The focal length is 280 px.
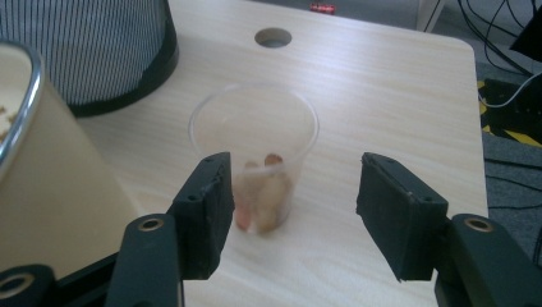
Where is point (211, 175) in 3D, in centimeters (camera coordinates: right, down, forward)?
(-1.7, 0.7, 8.2)

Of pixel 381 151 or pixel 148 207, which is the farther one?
pixel 381 151

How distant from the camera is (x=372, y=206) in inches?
3.51

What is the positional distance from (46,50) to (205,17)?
0.227 meters

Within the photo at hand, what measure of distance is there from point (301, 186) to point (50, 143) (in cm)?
17.1

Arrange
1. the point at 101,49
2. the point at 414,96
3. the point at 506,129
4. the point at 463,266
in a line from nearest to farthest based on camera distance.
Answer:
the point at 463,266 < the point at 101,49 < the point at 414,96 < the point at 506,129

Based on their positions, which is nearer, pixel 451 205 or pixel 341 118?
pixel 451 205

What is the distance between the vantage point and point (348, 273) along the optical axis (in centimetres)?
19.6

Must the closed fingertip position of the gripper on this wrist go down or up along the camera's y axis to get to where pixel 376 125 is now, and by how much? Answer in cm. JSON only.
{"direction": "up", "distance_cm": 3.4}

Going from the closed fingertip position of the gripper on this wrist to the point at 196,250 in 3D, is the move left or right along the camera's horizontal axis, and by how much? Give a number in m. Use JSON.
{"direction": "left", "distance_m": 0.028}

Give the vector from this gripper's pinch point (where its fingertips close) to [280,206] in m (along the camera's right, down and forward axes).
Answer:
(-0.002, 0.032, 0.087)

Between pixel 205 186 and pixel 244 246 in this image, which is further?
pixel 244 246

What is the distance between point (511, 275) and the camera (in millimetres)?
50

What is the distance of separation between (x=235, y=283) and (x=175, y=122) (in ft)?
0.549

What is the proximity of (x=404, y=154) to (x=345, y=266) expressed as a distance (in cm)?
12.2

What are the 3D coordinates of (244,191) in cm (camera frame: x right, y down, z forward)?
(-1.6, 2.4, 17.5)

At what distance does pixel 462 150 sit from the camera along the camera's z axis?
259 mm

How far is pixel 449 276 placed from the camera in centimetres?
6.5

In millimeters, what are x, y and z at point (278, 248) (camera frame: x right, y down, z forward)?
(6, 71, 206)

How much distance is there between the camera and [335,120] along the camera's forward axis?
0.281 m

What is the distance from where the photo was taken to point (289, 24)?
1.270 feet

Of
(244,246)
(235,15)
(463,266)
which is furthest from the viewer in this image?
(235,15)

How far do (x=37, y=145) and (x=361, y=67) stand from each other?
0.314 meters

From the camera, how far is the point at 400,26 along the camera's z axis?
1.535 metres

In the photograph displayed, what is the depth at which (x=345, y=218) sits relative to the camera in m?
0.220

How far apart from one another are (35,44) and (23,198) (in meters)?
0.173

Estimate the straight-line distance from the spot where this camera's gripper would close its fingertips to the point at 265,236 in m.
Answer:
0.116
